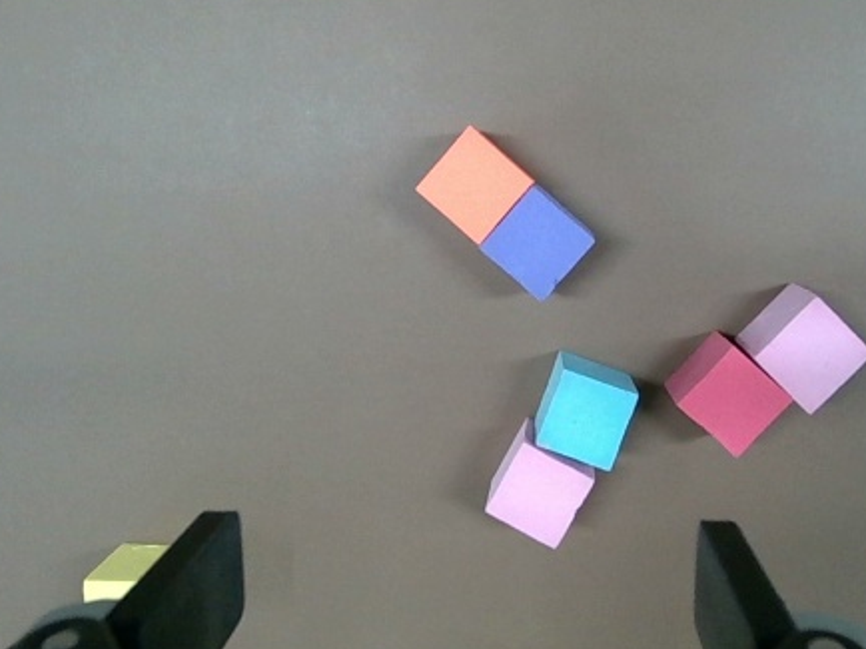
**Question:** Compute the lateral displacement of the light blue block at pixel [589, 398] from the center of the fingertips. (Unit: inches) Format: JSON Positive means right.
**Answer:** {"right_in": 2.4}

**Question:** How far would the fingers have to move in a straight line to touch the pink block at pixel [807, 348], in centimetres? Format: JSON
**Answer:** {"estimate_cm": 44.0}

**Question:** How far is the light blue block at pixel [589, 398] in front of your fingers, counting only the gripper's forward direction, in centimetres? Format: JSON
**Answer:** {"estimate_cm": 39.0}

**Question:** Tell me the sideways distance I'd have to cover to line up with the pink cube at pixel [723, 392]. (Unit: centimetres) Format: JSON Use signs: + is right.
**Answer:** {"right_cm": 15.6}

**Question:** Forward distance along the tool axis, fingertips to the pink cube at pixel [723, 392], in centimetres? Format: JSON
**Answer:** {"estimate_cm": 38.7}

